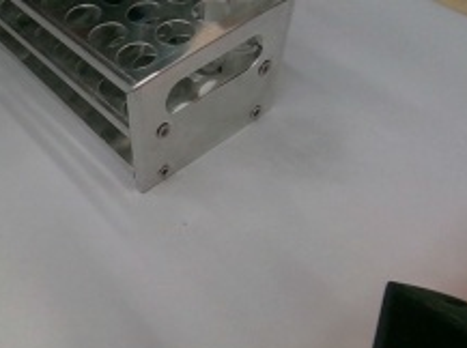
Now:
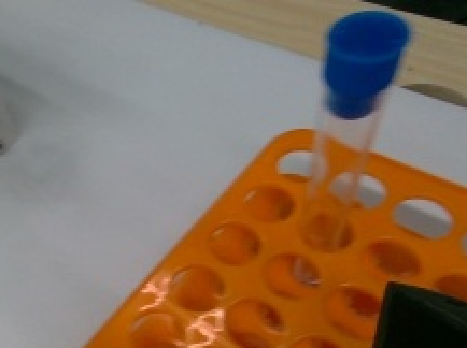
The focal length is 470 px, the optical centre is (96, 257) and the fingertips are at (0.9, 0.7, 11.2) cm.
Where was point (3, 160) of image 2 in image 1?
[254, 126]
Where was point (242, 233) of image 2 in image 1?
out of view
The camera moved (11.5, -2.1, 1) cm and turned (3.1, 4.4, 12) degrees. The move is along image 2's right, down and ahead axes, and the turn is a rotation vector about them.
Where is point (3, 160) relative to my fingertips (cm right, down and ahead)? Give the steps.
Match in image 1: (254, 126)
Lens distortion: small
With the camera's turn undone = (254, 126) rotated by (-3.1, -4.4, -12) degrees = (186, 130)
Parallax in x = 186 - 3 = 183 px
Pixels from centre = 186 - 96 = 90 px
Depth = (focal length * move right - pixels from centre * move ahead) / parallax = (470 * 11.5 - 90 * 1) / 183 = (5405 - 90) / 183 = 5315 / 183 = 29.0 cm
Right of the camera = (x - centre x) * depth / focal length = (3 - 96) * 29.0 / 470 = -5.7 cm
Down from the camera = (y - centre y) * depth / focal length = (160 - 257) * 29.0 / 470 = -6.0 cm
Offset = (right, down, depth) - fingertips = (-5.7, -6.0, 29.0) - (0.9, 0.7, 11.2) = (-6.6, -6.7, 17.8) cm
If I closed now, would that point be between the fingertips? no
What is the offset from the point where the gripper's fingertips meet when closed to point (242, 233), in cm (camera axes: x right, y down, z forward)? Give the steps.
Match in image 1: out of view, so can't triangulate
Depth ≈ 17.1 cm
Right of the camera = (x - centre x) * depth / focal length = (242 - 96) * 17.1 / 470 = 5.3 cm
Down from the camera = (y - centre y) * depth / focal length = (233 - 257) * 17.1 / 470 = -0.9 cm
Offset = (right, down, depth) - fingertips = (5.3, -0.9, 17.1) - (0.9, 0.7, 11.2) = (4.4, -1.6, 5.9) cm
If I closed now, would that point be between the fingertips? no
